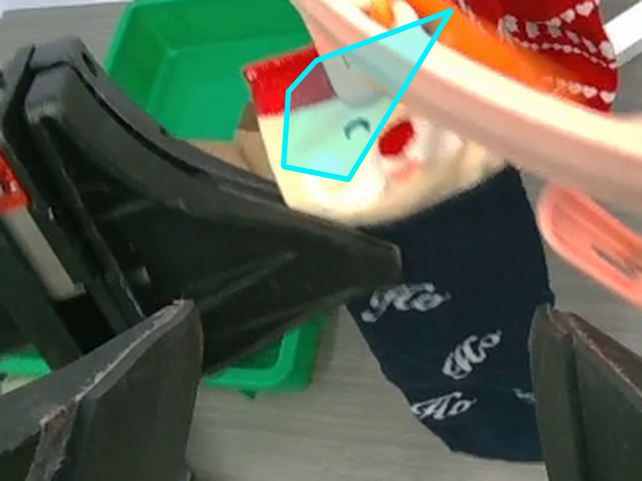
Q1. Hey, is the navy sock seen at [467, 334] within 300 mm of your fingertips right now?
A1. yes

